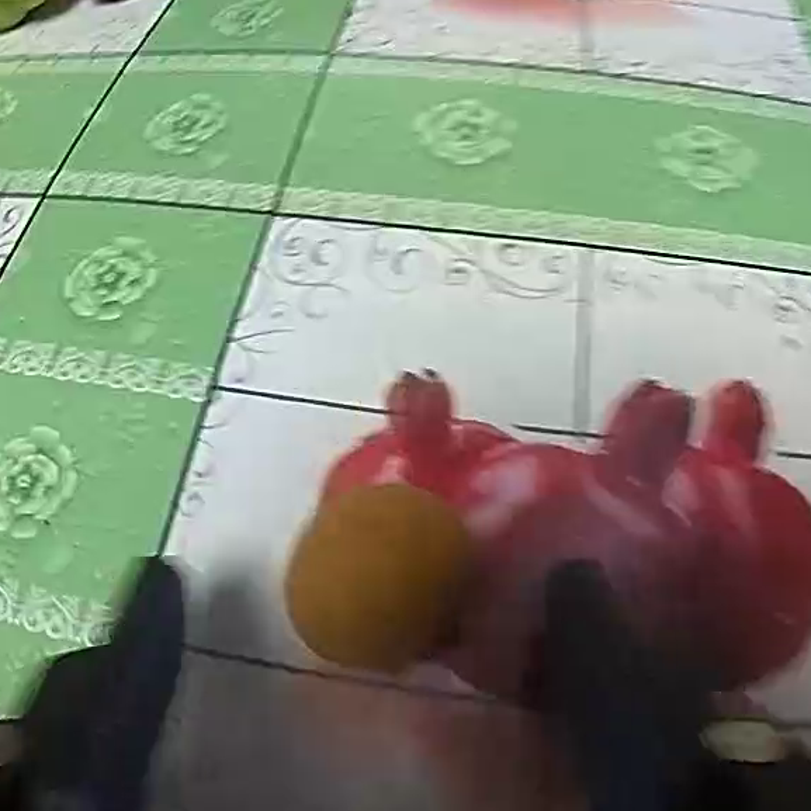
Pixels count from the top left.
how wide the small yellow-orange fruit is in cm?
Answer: 2.5 centimeters
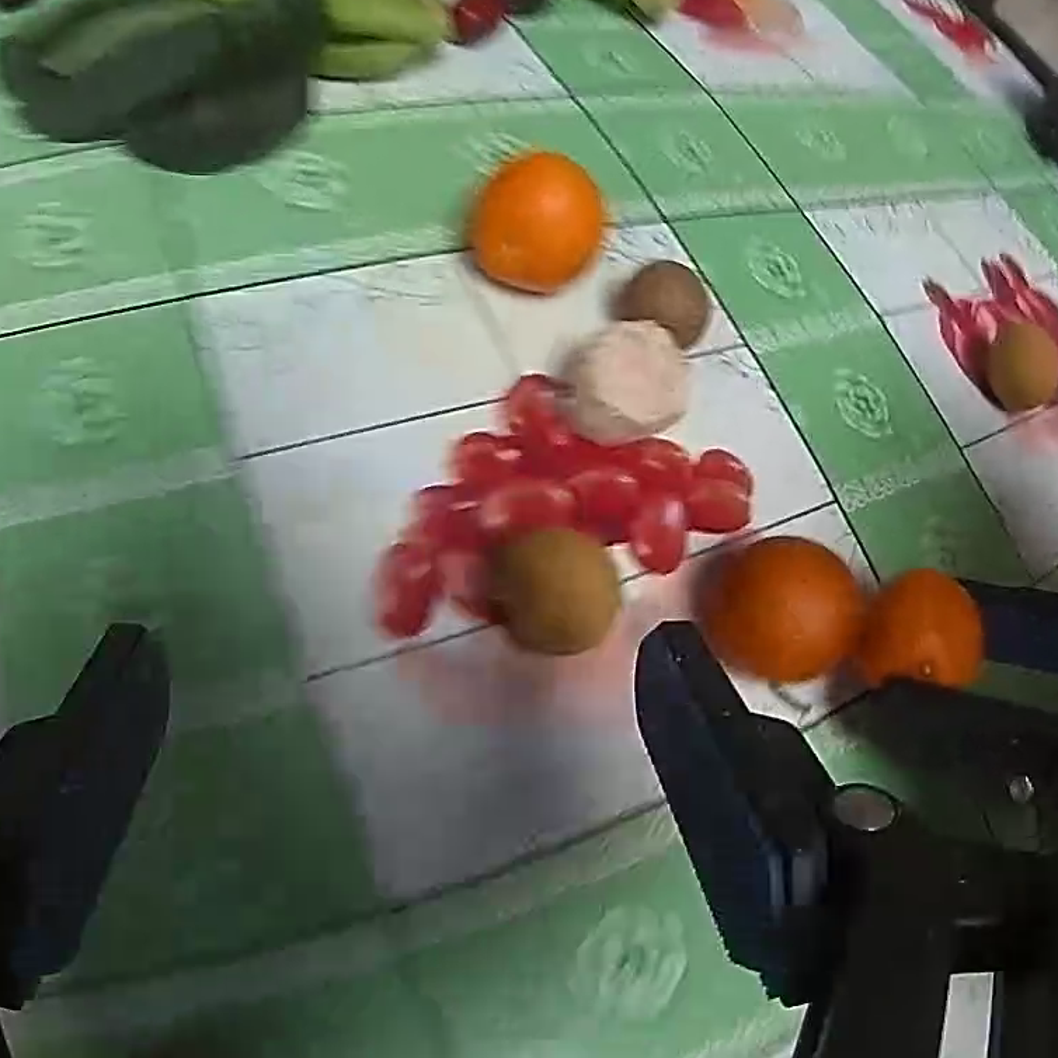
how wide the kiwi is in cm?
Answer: 2.7 centimeters
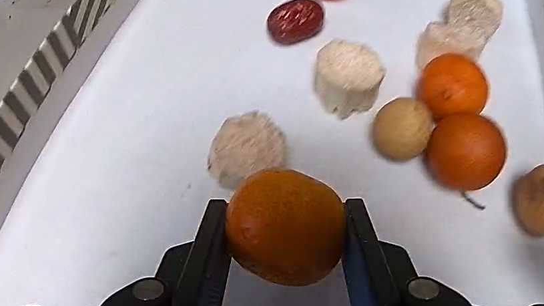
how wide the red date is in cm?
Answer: 2.0 centimeters
